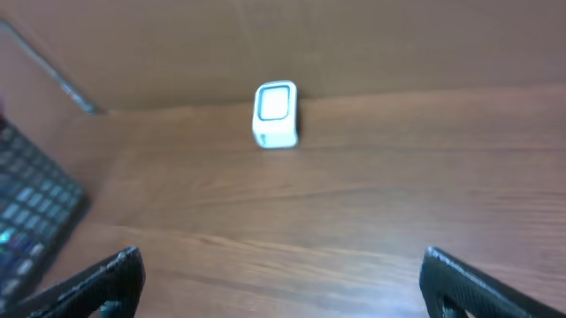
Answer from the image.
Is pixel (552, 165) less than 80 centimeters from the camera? yes
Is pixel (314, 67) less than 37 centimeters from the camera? no
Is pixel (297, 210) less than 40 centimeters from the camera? no
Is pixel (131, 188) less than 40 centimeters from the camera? no
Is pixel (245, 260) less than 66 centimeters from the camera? yes
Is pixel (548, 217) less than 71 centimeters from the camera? yes
